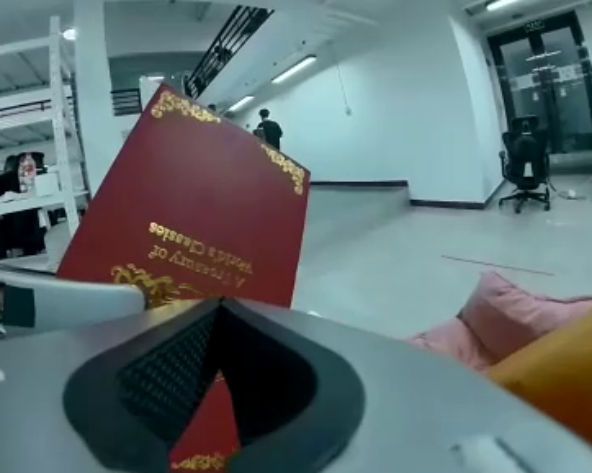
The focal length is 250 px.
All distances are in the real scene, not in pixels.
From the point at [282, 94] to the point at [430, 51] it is 319.5 centimeters.
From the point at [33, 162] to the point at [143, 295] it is 138.0 centimeters.
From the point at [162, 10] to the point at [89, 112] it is 636.2 centimeters.
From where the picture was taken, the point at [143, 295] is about 12.6 centimeters away.
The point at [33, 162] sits 74.5 centimeters from the camera.
